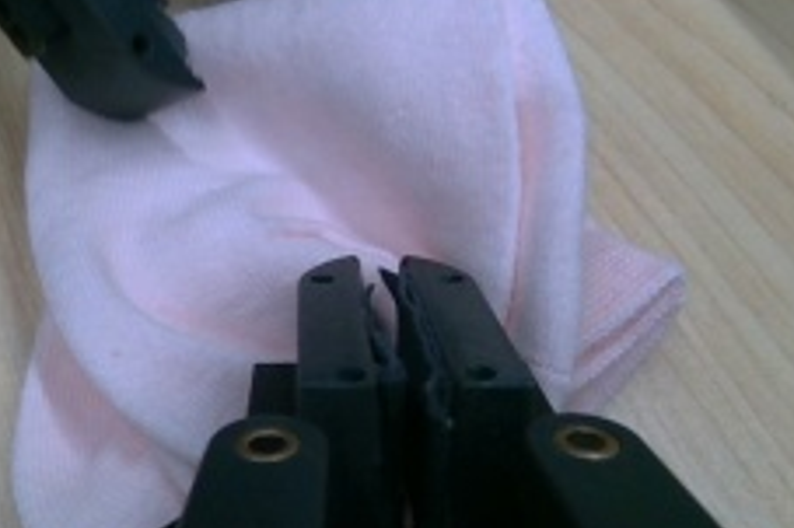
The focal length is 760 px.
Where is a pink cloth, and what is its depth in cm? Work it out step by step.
Position in the image: (379, 141)
Opposite edges: (47, 318), (582, 151)
Span in pixels = √((582 − 47)² + (318 − 151)²) = 560 px
True span ≈ 7.3 cm
Distance = focal length × true span / span in pixels = 760 × 7.3 / 560 = 9.9 cm
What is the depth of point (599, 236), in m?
0.117
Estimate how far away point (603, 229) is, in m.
0.133
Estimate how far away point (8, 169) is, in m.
0.130
